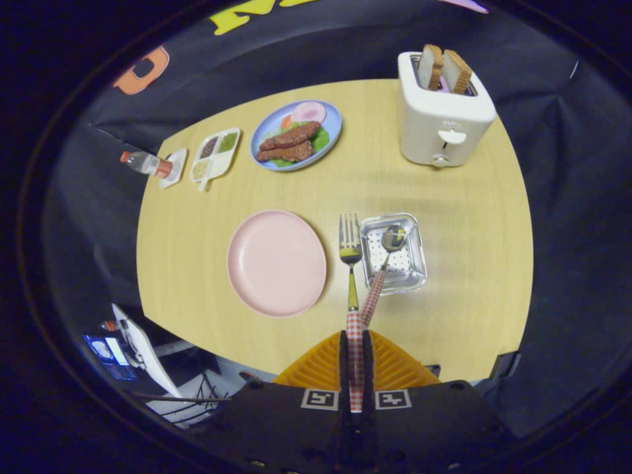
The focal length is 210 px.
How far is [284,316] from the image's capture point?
1.129 ft

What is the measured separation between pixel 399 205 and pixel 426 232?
0.070 meters

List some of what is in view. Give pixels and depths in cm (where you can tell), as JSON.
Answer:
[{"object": "spoon", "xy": [392, 237]}, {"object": "holder", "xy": [415, 263], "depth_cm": 29.0}, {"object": "fork", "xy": [350, 247], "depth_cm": 19.5}]

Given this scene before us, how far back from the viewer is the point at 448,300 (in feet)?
0.919

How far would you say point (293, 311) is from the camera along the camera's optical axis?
351mm

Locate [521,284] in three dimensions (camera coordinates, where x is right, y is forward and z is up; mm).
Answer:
(358, 232, -98)

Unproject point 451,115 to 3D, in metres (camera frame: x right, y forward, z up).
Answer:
(0.149, 0.171, 0.170)

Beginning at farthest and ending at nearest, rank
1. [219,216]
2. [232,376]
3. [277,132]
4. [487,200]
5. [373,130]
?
[232,376] > [219,216] > [277,132] > [373,130] > [487,200]

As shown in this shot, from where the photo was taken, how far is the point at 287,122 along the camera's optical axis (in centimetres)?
41.1

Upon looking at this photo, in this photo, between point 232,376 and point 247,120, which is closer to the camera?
point 247,120

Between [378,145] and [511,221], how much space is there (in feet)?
1.002

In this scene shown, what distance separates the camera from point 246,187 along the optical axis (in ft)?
1.442

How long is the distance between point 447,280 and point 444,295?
1.21 inches

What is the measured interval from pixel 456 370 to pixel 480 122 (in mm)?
469

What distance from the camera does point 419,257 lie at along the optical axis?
283 millimetres

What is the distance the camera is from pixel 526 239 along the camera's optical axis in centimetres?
24.2

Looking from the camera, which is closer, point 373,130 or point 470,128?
point 470,128

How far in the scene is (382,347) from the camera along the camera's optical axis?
10.5 centimetres
